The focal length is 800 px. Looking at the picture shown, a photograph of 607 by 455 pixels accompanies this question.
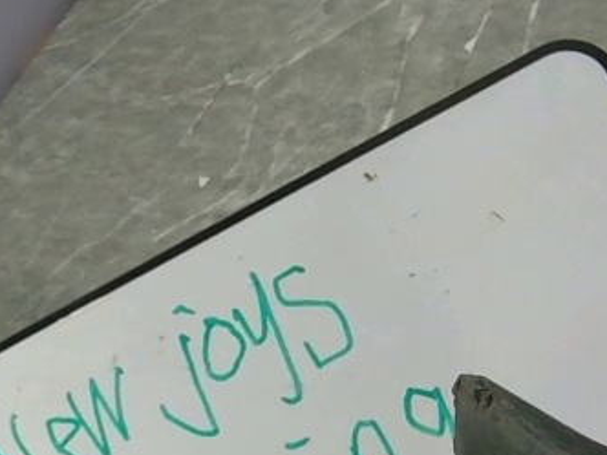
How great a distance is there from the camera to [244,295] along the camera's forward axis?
1.288 ft

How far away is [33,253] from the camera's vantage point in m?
0.719

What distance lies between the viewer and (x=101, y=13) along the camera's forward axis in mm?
916

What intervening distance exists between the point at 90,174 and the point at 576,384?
524 millimetres

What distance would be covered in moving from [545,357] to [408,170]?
109mm

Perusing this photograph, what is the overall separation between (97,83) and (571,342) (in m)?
0.614

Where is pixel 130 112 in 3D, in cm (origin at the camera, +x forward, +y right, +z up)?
(79.3, -17.4, 11.5)

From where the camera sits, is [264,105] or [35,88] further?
[35,88]

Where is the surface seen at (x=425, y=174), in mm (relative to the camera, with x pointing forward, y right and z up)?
(389, 57, 25)

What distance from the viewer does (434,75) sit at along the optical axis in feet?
2.238

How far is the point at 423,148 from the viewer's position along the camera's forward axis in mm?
390

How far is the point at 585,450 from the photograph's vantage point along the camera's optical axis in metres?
0.108

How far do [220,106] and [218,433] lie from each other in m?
0.423

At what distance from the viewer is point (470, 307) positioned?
0.380 m

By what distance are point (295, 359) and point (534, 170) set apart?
0.144m

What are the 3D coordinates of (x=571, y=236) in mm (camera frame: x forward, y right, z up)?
(379, 123, -5)

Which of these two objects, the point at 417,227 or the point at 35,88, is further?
the point at 35,88

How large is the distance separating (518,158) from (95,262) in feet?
1.369

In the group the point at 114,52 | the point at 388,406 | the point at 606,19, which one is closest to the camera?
the point at 388,406

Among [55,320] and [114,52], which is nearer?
[55,320]

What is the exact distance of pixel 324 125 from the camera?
68.9 centimetres

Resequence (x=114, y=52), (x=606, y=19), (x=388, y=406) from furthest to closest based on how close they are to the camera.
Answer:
(x=114, y=52) > (x=606, y=19) > (x=388, y=406)

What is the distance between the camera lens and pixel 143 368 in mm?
394
